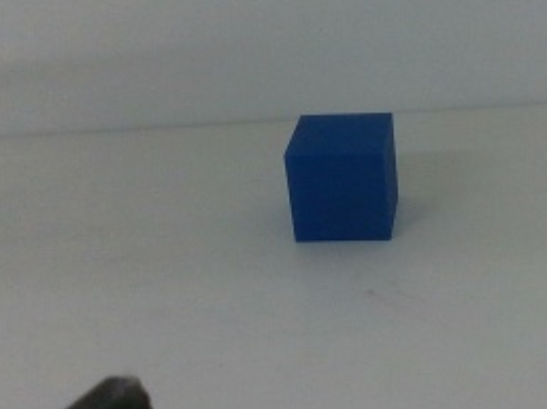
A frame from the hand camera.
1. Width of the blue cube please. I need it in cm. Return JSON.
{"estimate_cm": 5.3}
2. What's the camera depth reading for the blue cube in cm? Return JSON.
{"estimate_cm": 46.6}
